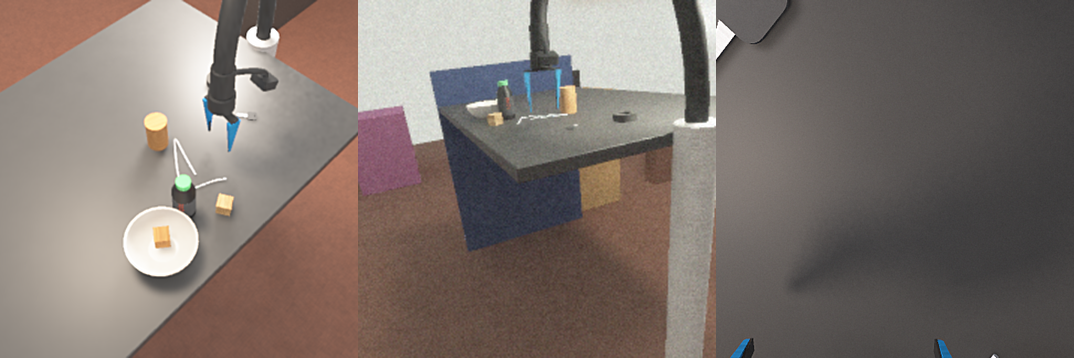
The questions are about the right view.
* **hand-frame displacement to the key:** Left by 0.04 m; up by 0.12 m; forward by 0.03 m.
